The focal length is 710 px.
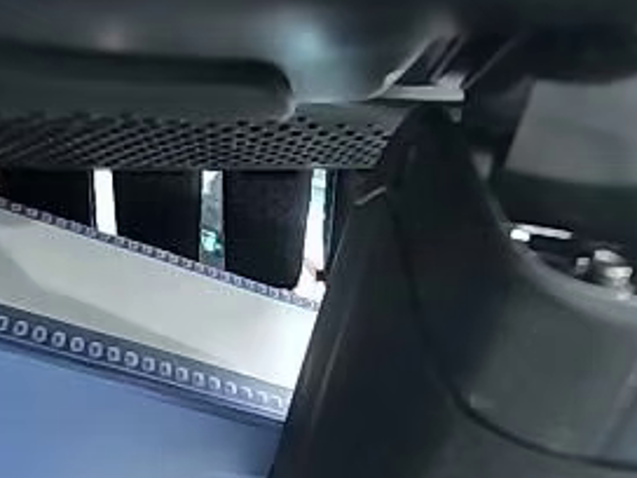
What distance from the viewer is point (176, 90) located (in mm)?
62

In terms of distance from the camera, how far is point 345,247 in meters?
0.07

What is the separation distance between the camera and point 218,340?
106mm

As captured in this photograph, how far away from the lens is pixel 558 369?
5.7cm

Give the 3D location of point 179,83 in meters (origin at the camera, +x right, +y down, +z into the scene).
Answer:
(-0.012, -0.013, 0.061)

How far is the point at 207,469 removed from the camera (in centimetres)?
9.8

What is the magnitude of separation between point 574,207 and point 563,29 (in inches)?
0.56

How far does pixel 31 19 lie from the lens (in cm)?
5.5

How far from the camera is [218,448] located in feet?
0.32

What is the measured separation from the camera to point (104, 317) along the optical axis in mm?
102

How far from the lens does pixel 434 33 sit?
0.195 feet

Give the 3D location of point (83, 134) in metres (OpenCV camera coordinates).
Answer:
(-0.029, -0.013, 0.087)

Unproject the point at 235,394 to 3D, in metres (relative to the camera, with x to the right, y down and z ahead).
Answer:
(-0.012, 0.022, 0.098)

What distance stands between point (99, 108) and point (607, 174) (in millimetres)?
44

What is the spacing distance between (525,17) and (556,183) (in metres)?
0.01

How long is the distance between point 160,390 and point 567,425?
0.182 feet

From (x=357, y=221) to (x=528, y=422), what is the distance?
0.03 meters
